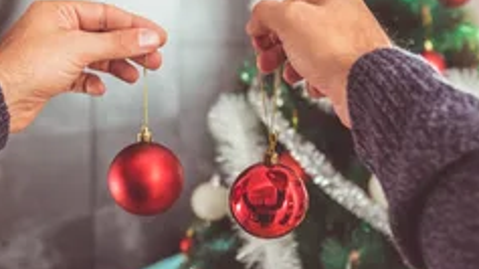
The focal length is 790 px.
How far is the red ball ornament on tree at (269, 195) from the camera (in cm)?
60.5
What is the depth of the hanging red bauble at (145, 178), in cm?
57.4
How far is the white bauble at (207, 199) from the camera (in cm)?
127.7
